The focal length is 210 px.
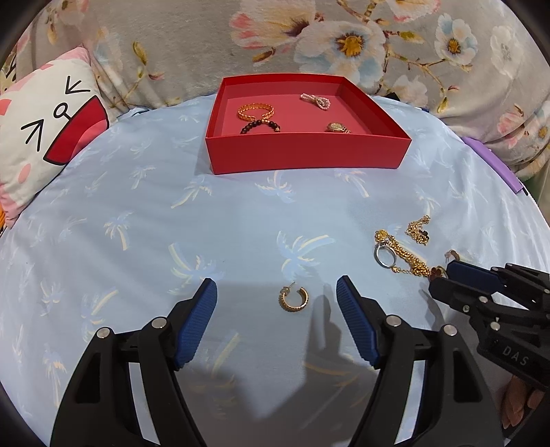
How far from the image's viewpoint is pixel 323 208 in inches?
7.50

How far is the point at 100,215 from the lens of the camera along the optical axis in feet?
0.583

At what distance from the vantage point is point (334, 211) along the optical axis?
0.616 feet

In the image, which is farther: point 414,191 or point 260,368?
point 414,191

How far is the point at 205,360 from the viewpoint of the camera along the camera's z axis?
0.101 m

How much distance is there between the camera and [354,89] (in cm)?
31.0

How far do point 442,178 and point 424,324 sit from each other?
0.246 meters

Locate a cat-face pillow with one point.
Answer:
(45, 138)

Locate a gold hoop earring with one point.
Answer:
(293, 300)

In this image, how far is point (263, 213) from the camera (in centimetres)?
18.5

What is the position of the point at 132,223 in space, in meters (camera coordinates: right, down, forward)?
(-0.138, 0.000, 0.172)

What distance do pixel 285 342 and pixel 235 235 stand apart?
91 mm

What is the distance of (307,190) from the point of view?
0.207 meters

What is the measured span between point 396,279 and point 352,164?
0.147 meters

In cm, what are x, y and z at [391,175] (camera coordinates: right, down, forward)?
(14.8, -6.0, 23.4)

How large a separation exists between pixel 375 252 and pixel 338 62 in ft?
1.489

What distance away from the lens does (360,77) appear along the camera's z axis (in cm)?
40.0

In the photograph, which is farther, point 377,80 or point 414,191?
point 377,80

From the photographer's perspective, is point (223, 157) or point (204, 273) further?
point (223, 157)
